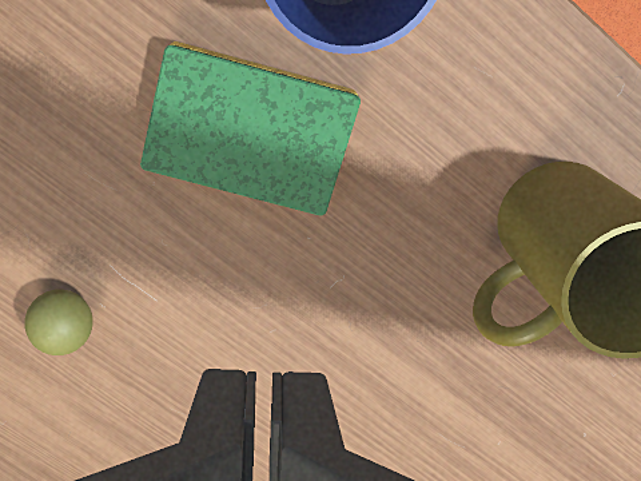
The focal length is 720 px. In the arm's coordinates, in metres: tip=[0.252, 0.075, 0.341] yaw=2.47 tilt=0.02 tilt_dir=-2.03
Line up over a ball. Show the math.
Ball: at (59, 322)
Where the gripper would land: (274, 140)
Error right in the image ≈ -0.121 m
Error up in the image ≈ -0.108 m
Image right, in the arm's axes = (cos(yaw), sin(yaw)) = (cos(2.47), sin(2.47)) = (-0.783, 0.622)
Image up, in the arm's axes = (-sin(yaw), cos(yaw)) = (-0.622, -0.783)
Move = error right · image right + error up · image up = -0.121 · (-0.783, 0.622) + (-0.108) · (-0.622, -0.783) = (0.162, 0.009) m
Target = tip + move = (0.252, 0.075) + (0.162, 0.009) = (0.414, 0.084) m
Length of the move = √(0.162² + 0.009²) = 0.162 m
Already lined up (within 0.02 m)? 0.162 ≥ 0.02, so no
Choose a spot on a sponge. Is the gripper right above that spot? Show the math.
Sponge: at (249, 128)
Where the gripper would land: (274, 140)
Error right in the image ≈ -0.014 m
Error up in the image ≈ 0.005 m
Image right, in the arm's axes = (cos(yaw), sin(yaw)) = (cos(2.47), sin(2.47)) = (-0.783, 0.622)
Image up, in the arm's axes = (-sin(yaw), cos(yaw)) = (-0.622, -0.783)
Move = error right · image right + error up · image up = -0.014 · (-0.783, 0.622) + 0.005 · (-0.622, -0.783) = (0.008, -0.013) m
Target = tip + move = (0.252, 0.075) + (0.008, -0.013) = (0.260, 0.062) m
Length of the move = √(0.008² + (-0.013)²) = 0.015 m
Lined up (within 0.02 m)? 0.015 < 0.02, so yes
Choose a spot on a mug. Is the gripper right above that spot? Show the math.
Mug: at (609, 283)
Where the gripper would land: (274, 140)
Error right in the image ≈ 0.185 m
Error up in the image ≈ -0.071 m
Image right, in the arm's axes = (cos(yaw), sin(yaw)) = (cos(2.47), sin(2.47)) = (-0.783, 0.622)
Image up, in the arm's axes = (-sin(yaw), cos(yaw)) = (-0.622, -0.783)
Move = error right · image right + error up · image up = 0.185 · (-0.783, 0.622) + (-0.071) · (-0.622, -0.783) = (-0.101, 0.171) m
Target = tip + move = (0.252, 0.075) + (-0.101, 0.171) = (0.151, 0.246) m
Length of the move = √((-0.101)² + 0.171²) = 0.199 m
Lined up (within 0.02 m)? 0.199 ≥ 0.02, so no
